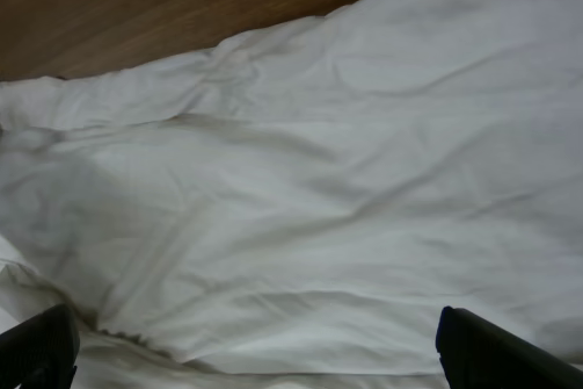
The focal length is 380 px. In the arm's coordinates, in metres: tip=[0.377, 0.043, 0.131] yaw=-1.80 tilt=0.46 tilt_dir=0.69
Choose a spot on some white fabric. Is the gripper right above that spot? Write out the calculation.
White fabric: pixel (329, 177)
Where the gripper would land: (353, 209)
Gap right in the image ≈ -0.016 m
Gap up in the image ≈ 0.019 m
Image right, in the arm's axes = (cos(yaw), sin(yaw)) = (cos(-1.80), sin(-1.80)) = (-0.227, -0.974)
Image up, in the arm's axes = (-sin(yaw), cos(yaw)) = (0.974, -0.227)
Move = gap right × image right + gap up × image up = -0.016 × (-0.227, -0.974) + 0.019 × (0.974, -0.227) = (0.022, 0.011) m
New position = tip + move = (0.377, 0.043) + (0.022, 0.011) = (0.399, 0.054) m
Distance to move = √(0.022² + 0.011²) = 0.025 m
Lined up (within 0.02 m)? 0.025 ≥ 0.02, so no
